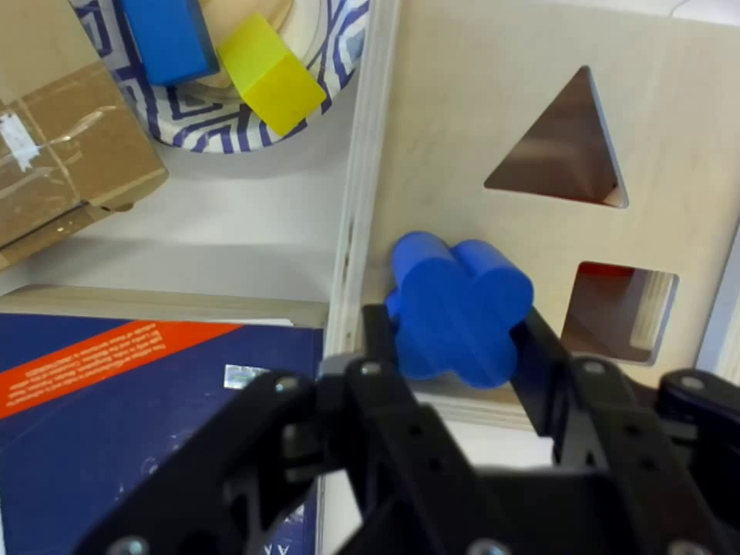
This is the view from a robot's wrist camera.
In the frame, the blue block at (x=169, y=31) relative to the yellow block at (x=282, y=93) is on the left.
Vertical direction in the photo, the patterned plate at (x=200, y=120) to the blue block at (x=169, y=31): up.
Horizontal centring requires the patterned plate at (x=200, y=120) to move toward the right.
